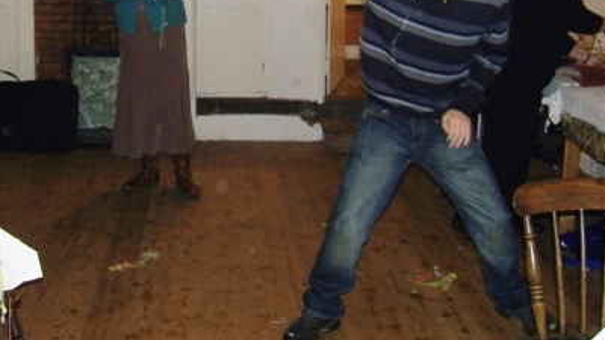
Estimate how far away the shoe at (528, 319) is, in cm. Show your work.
Opposite edges: (495, 307), (557, 333)
Real size across the view ≈ 24.4 cm
Size in pixels = sqrt((557 - 495)^2 + (333 - 307)^2) = 67 px
Focal length ≈ 950 px
Distance from the camera = focal length * real size / size in pixels = 950 * 24.4 / 67 = 346.0 cm
